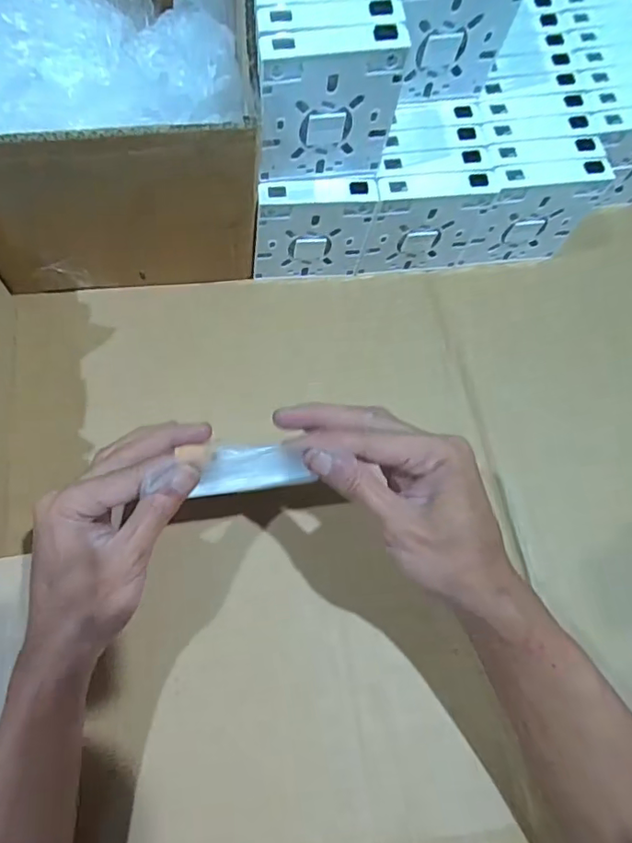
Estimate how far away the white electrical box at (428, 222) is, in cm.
42.1
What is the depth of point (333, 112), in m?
0.331
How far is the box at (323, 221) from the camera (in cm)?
42.2
